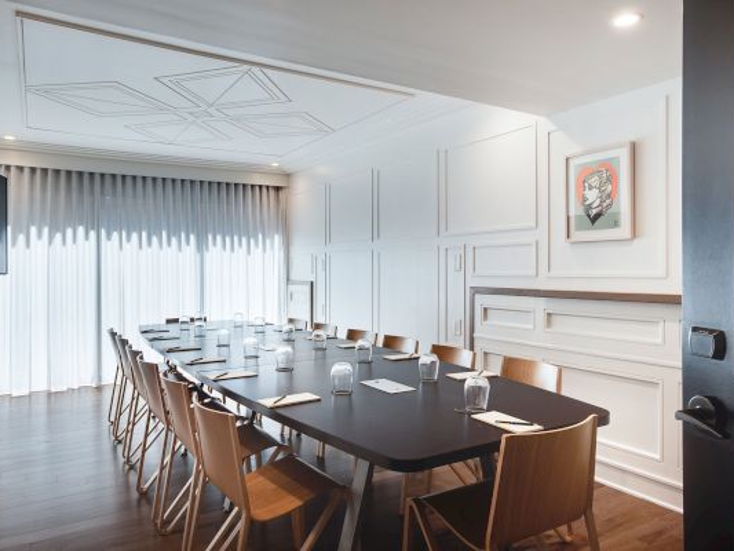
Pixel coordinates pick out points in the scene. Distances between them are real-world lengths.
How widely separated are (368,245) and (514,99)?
268 cm

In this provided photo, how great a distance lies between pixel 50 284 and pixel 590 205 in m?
5.82

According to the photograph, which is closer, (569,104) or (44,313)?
(569,104)

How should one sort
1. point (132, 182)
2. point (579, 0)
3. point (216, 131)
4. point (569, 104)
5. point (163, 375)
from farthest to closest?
1. point (132, 182)
2. point (216, 131)
3. point (569, 104)
4. point (163, 375)
5. point (579, 0)

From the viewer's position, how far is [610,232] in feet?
11.3

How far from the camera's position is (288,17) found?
7.91ft

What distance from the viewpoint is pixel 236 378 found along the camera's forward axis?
2709mm

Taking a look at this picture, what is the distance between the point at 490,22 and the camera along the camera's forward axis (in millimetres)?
2454

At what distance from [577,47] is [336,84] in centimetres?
186

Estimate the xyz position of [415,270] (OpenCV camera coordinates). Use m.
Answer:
(0.47, -0.05, 5.13)

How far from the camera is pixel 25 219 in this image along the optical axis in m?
5.95

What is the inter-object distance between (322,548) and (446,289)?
2651 mm

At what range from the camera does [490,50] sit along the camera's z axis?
276 cm

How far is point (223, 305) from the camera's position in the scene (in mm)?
7145

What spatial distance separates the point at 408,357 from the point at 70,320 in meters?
4.76

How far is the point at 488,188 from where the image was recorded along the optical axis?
4.31 m

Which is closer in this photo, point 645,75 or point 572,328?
point 645,75

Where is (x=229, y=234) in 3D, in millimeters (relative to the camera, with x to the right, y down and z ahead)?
(-1894, -558, 7208)

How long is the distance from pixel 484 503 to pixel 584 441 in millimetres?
470

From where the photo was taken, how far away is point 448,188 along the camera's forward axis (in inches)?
185

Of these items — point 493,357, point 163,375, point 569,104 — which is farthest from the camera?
point 493,357

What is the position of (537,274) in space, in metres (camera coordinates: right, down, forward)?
(1.27, 0.00, 3.93)

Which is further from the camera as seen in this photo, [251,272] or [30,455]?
[251,272]
